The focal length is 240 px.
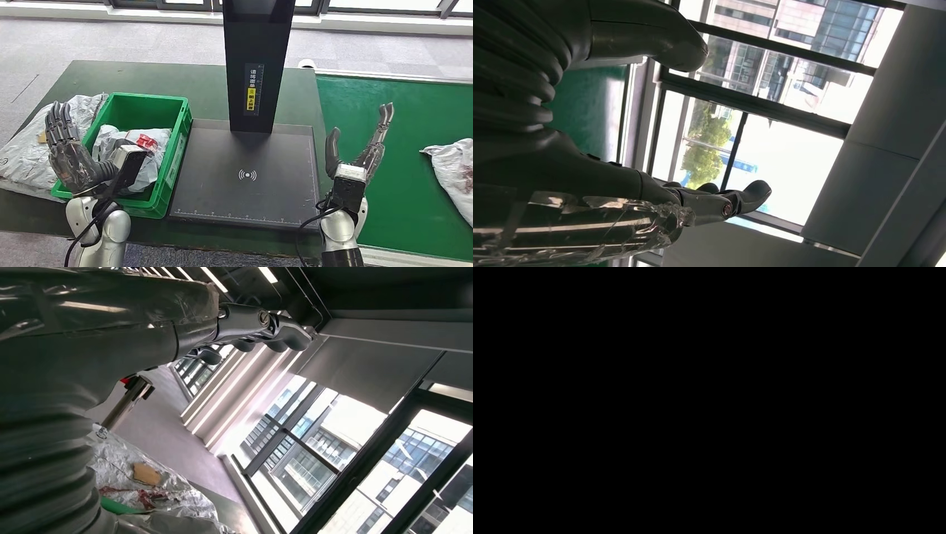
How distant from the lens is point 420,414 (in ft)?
8.162

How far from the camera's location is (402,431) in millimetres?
2489

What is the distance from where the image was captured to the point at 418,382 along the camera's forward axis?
2.545 metres

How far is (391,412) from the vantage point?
259.9 cm
